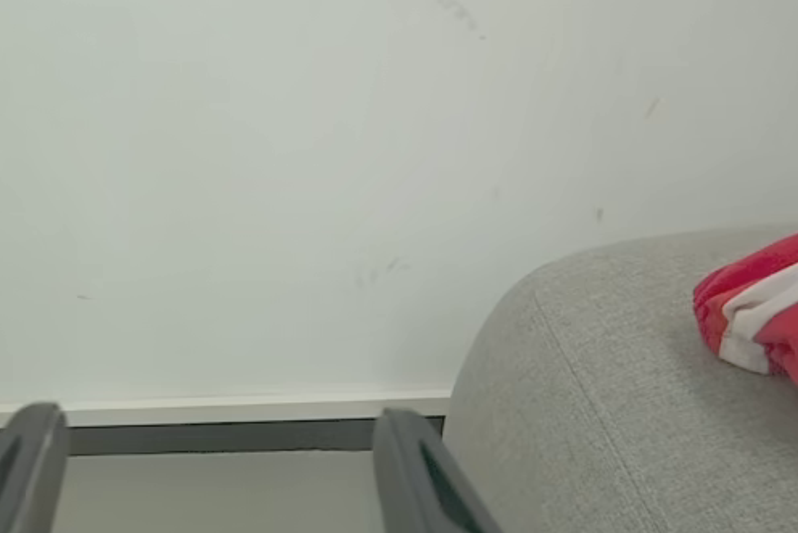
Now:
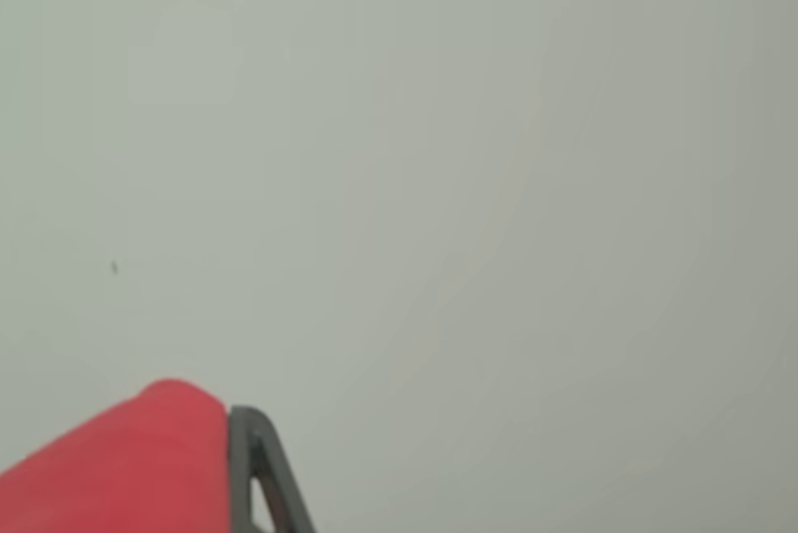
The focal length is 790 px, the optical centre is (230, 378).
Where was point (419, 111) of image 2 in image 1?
out of view
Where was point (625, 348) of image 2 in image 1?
out of view
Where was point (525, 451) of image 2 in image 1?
out of view
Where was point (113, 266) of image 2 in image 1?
out of view
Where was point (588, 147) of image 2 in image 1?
out of view
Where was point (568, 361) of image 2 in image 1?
out of view
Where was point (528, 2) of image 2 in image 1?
out of view
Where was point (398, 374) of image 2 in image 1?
out of view
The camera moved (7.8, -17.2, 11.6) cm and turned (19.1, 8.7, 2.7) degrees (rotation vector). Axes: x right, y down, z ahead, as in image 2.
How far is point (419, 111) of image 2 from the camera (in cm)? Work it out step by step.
In image 1: out of view, so can't triangulate
Depth ~ 51.3 cm
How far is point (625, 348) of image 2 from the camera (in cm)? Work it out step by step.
In image 1: out of view, so can't triangulate
Depth ~ 55.6 cm
